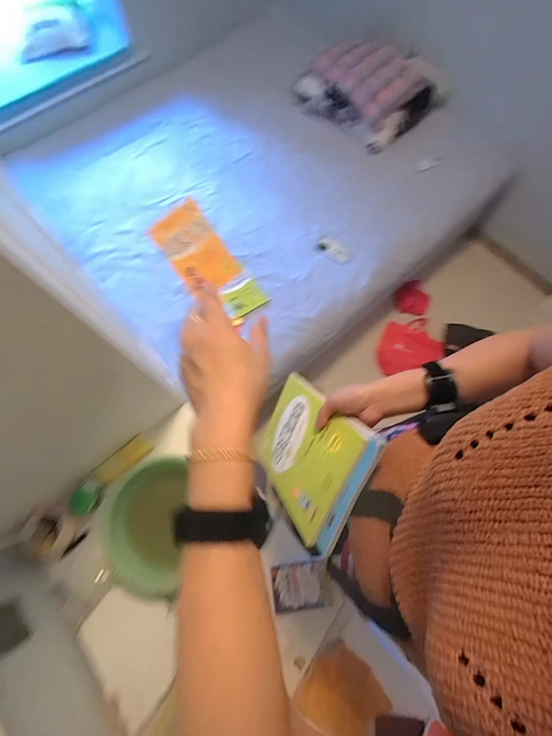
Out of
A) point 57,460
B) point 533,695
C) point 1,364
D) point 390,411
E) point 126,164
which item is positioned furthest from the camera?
point 126,164

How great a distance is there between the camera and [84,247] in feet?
4.906

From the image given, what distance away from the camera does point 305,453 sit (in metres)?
0.493

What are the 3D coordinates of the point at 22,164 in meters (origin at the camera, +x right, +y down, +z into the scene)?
(-1.229, -0.988, 1.588)

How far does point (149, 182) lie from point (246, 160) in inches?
21.44

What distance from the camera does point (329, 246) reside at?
1.452 metres

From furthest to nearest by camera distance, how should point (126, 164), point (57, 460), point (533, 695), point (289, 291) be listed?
point (126, 164), point (289, 291), point (57, 460), point (533, 695)

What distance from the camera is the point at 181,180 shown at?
5.472 ft

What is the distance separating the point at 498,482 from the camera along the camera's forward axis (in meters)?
0.219

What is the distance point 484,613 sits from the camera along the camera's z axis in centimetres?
19.8

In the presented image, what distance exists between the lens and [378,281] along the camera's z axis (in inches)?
58.15

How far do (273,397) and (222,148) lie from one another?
3.852 ft

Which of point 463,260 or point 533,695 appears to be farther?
point 463,260

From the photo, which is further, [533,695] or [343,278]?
[343,278]

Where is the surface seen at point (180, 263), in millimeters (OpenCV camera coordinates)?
(-267, -293, 914)

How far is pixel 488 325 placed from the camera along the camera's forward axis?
1.800 m

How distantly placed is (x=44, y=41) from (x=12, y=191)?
65.9cm

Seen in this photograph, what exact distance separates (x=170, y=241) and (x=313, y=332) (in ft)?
2.245

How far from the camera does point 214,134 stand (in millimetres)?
1490

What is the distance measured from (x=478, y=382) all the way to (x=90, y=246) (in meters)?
1.646

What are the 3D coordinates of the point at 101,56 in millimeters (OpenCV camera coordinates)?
(-788, -1411, 1484)

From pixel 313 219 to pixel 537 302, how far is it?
1255mm

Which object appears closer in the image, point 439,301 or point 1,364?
point 1,364
